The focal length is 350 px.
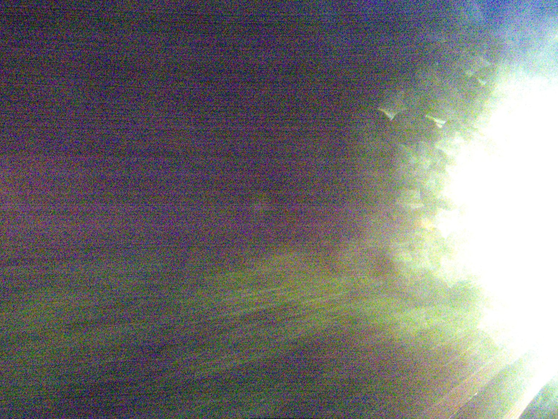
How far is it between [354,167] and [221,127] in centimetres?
310

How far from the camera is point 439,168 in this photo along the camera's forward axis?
11.1 metres

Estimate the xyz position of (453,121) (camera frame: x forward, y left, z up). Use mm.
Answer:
(13699, -6967, 3374)

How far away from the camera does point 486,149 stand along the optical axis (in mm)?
13789

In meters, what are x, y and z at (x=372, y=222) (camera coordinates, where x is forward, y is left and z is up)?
(7.15, -1.95, -0.26)

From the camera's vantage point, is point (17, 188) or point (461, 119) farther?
point (461, 119)

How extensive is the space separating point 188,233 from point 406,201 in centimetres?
541

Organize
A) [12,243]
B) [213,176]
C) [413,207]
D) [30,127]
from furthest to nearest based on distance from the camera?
[413,207]
[213,176]
[30,127]
[12,243]

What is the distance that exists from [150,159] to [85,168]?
1039mm

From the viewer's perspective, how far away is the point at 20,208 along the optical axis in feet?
11.2

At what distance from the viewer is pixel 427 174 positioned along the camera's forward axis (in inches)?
401

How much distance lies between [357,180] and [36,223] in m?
6.10

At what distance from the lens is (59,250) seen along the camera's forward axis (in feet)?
11.0

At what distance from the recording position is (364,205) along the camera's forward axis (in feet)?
22.9

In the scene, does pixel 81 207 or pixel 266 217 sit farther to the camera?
pixel 266 217

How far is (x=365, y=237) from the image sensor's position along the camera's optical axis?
21.3ft

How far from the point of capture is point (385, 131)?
9.67 metres

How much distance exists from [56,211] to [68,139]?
4.60ft

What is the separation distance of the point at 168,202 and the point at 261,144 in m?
3.23

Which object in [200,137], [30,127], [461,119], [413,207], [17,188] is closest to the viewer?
[17,188]

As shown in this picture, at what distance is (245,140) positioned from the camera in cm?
702

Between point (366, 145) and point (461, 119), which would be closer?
point (366, 145)

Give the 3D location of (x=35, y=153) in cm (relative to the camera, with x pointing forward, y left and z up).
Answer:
(359, 250, 56)
